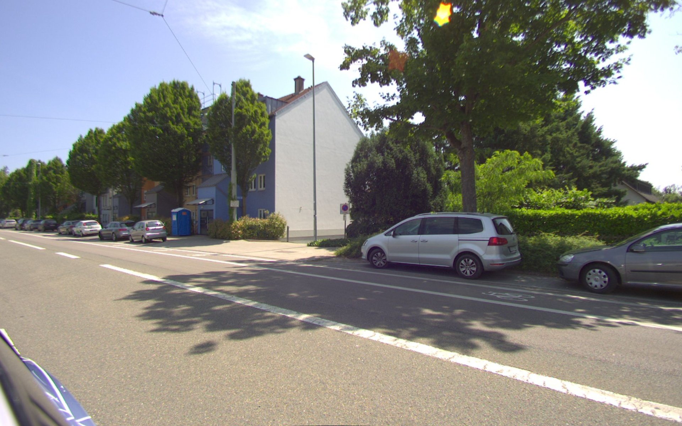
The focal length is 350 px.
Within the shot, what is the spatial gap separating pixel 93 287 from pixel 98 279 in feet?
3.51

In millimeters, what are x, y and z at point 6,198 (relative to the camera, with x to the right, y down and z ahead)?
(-61456, -2371, 66209)

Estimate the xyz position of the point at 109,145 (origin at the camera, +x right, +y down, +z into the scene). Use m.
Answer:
(-23.91, -6.85, 37.40)

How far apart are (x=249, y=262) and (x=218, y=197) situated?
16.8 meters

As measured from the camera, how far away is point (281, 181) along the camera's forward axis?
2751cm

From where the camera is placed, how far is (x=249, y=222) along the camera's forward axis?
81.0 feet

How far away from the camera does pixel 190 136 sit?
3056cm

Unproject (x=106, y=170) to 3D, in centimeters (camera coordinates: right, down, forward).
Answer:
(-2412, -418, 3722)

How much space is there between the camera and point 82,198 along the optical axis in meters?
51.5

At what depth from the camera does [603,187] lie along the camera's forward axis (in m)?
35.5

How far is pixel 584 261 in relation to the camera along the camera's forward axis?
7.57m

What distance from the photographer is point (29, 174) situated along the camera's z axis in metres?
62.7

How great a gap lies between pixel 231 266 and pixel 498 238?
25.5 ft

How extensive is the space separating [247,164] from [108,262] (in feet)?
45.6

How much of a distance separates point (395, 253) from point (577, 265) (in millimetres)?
4555

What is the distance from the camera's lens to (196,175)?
35113mm

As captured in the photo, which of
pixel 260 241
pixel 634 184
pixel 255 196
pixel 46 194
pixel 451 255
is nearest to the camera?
pixel 451 255

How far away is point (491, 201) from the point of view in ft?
51.8

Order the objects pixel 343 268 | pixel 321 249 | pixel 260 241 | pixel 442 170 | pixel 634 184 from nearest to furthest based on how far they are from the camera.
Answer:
pixel 343 268 < pixel 321 249 < pixel 442 170 < pixel 260 241 < pixel 634 184

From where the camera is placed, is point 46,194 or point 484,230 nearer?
point 484,230

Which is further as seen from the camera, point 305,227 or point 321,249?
point 305,227

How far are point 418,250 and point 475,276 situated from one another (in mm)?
1706

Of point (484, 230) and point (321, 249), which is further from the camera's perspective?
point (321, 249)
